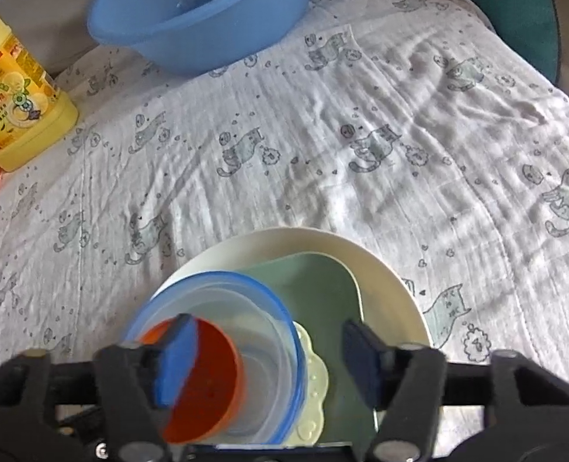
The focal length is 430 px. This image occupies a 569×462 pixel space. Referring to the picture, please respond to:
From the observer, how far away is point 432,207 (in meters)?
0.250

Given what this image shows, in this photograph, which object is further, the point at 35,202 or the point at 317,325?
the point at 35,202

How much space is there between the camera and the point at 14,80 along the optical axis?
0.422 meters

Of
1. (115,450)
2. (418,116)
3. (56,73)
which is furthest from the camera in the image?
(56,73)

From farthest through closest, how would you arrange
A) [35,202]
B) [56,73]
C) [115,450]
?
[56,73] → [35,202] → [115,450]

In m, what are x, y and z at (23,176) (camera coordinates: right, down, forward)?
(-0.335, -0.069, 0.482)

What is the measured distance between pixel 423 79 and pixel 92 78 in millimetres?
425

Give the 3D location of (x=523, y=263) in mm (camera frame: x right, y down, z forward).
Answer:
(130, 18, 211)

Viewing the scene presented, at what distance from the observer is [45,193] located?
0.438m

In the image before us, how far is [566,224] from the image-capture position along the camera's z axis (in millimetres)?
211

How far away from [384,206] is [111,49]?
459 mm

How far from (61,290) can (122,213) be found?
0.090 meters

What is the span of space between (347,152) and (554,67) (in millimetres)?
242

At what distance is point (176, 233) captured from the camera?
0.319m

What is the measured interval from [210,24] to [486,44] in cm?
23.9

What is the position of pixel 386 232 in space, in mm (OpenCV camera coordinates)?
(60, 1, 253)

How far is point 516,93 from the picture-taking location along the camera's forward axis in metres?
0.271

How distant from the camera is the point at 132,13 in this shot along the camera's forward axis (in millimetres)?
458

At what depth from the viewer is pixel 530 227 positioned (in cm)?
22.0

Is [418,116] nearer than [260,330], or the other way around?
[260,330]

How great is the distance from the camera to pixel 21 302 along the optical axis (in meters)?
0.361

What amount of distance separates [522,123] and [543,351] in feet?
0.494

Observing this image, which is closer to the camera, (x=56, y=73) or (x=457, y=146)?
(x=457, y=146)
